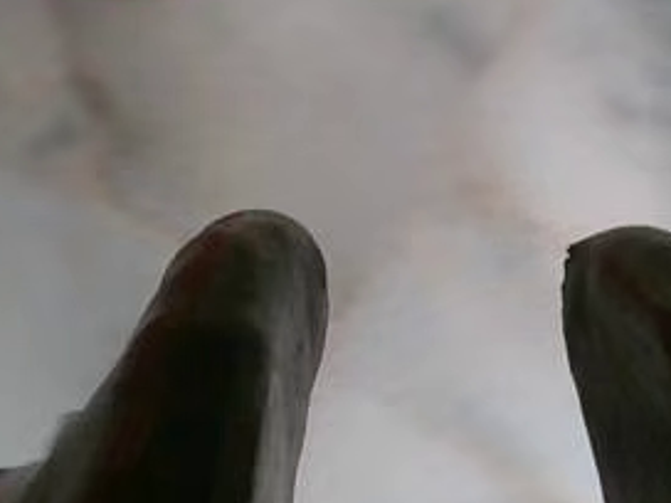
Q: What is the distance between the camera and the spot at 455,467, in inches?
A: 26.1 in
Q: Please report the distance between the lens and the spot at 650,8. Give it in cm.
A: 66.6 cm
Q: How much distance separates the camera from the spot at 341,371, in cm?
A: 66.2 cm
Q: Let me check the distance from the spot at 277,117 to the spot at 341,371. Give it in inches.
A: 6.8 in
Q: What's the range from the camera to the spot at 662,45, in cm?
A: 66.6 cm
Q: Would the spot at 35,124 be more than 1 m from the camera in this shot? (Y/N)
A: N
